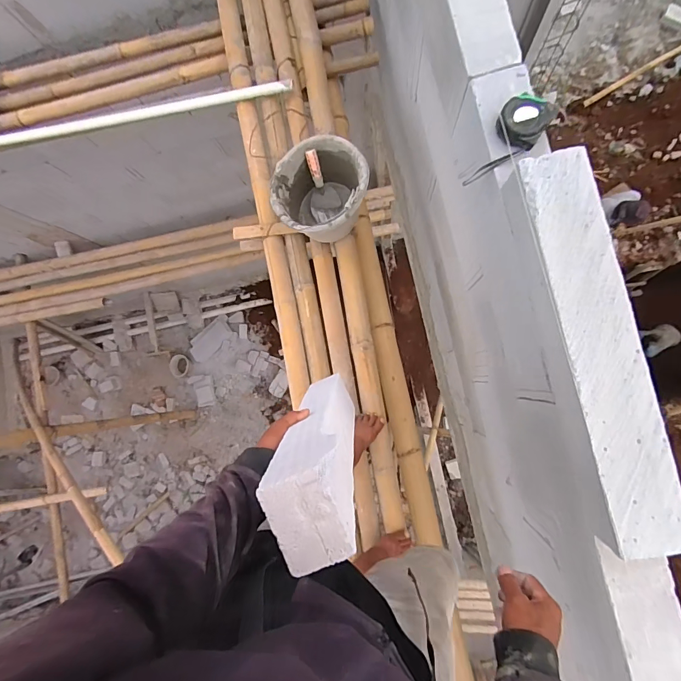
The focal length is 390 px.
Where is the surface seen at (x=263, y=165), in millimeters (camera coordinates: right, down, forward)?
(-256, -577, 1291)

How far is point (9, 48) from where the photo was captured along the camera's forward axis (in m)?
1.48

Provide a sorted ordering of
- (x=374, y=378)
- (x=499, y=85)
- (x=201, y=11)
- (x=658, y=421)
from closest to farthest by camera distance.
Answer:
(x=658, y=421) < (x=499, y=85) < (x=374, y=378) < (x=201, y=11)

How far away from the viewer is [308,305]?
49.57 inches

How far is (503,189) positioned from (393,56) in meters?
0.96

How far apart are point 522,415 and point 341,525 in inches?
23.14

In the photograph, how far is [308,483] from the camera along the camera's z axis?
0.38 metres

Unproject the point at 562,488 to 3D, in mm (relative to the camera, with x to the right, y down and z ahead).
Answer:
(390, 261, 694)

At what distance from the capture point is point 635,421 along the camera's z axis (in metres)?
0.55

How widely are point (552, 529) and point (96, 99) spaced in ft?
6.64

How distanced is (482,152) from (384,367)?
0.73m

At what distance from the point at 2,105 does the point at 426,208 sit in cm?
160.0

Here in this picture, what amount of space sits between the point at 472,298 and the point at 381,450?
522 mm

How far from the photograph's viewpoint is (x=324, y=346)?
1255mm

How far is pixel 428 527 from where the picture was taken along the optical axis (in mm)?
1252

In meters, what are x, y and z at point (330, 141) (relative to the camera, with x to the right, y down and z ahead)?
(-0.030, -0.552, 1.087)

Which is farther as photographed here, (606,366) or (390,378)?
(390,378)

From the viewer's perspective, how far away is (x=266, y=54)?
130.2 cm

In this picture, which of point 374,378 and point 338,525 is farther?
point 374,378

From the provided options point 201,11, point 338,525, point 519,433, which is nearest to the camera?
point 338,525

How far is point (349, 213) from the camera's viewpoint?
1041 millimetres

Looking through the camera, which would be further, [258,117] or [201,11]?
[201,11]

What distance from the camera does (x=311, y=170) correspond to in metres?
1.12
